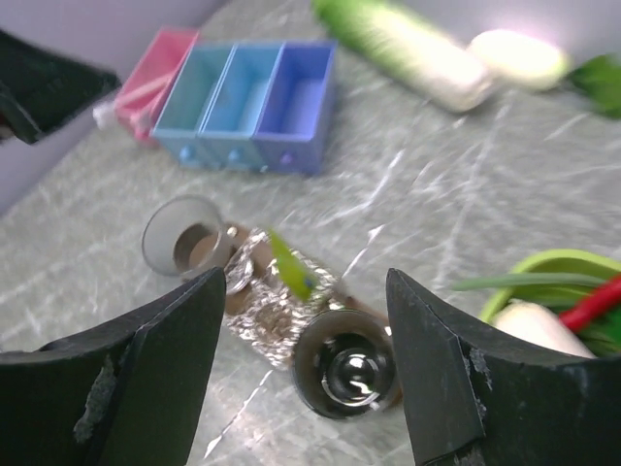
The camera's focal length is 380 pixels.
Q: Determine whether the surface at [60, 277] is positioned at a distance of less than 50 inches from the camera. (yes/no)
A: yes
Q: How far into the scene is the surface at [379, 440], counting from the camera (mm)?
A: 381
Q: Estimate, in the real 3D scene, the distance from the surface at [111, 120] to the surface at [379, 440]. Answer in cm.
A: 53.5
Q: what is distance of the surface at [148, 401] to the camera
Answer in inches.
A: 3.3
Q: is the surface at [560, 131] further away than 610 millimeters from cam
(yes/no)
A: no
